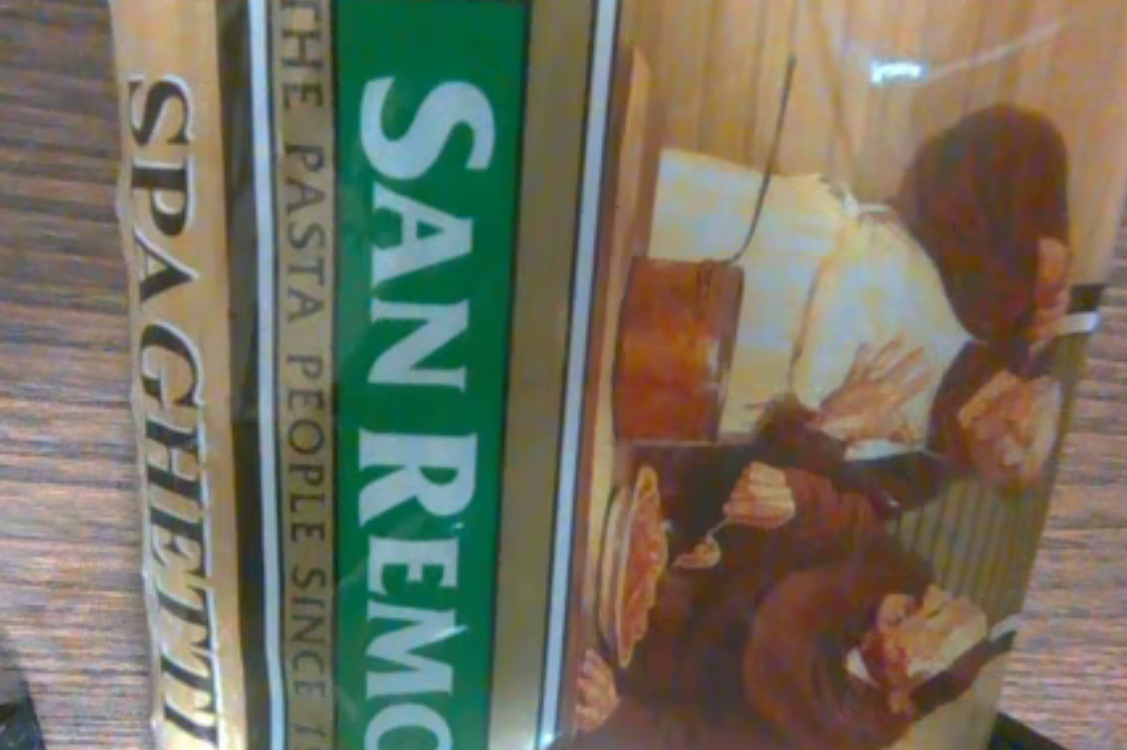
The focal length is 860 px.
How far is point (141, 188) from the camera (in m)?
0.063
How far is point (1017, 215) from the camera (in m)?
0.061
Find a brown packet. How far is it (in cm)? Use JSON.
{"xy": [616, 241], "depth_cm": 6.0}
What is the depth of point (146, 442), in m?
0.070
